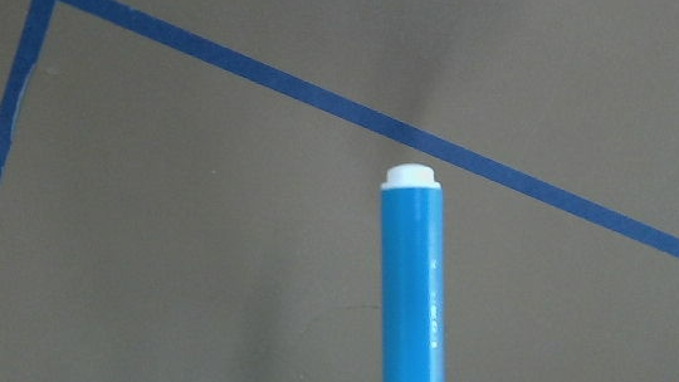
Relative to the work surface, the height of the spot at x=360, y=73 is 0 mm.
